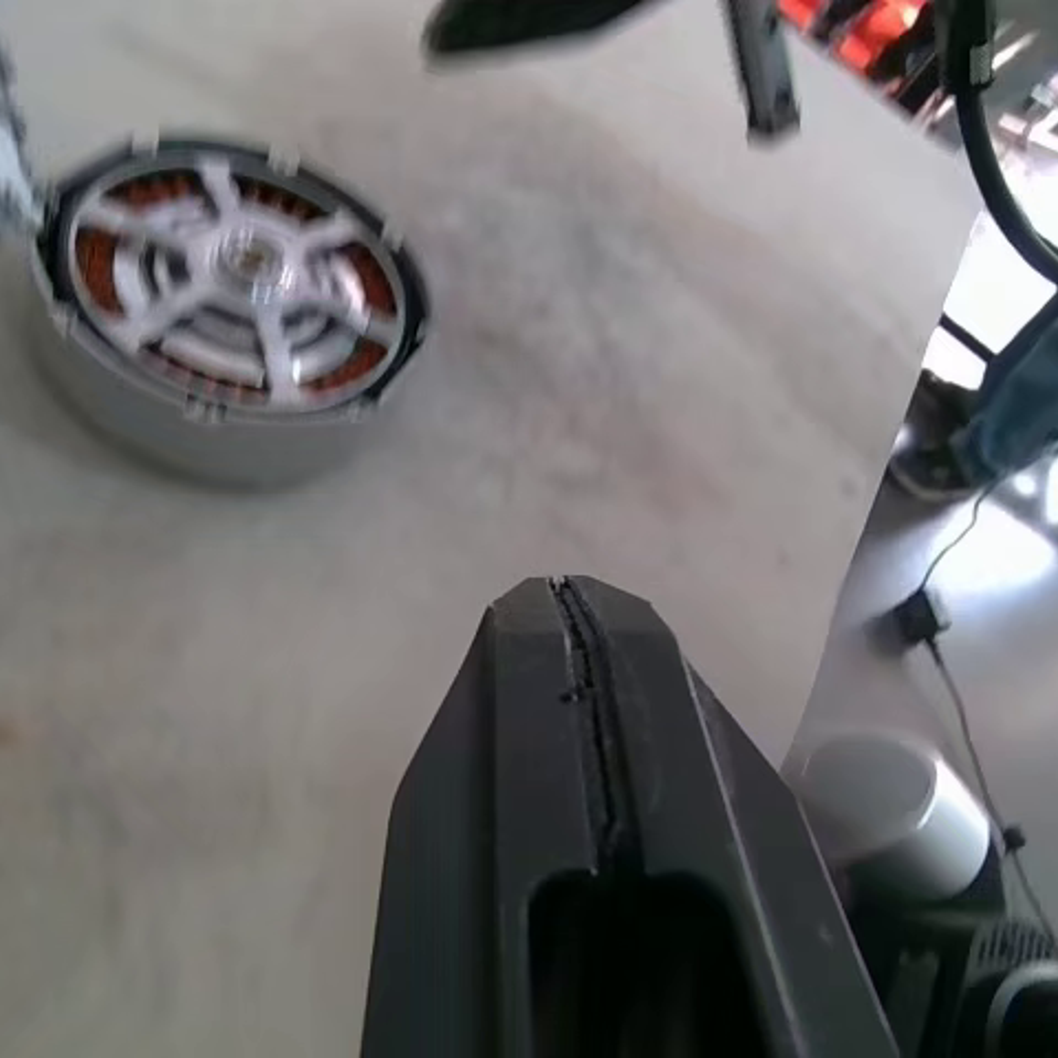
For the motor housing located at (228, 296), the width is 0.09 m.
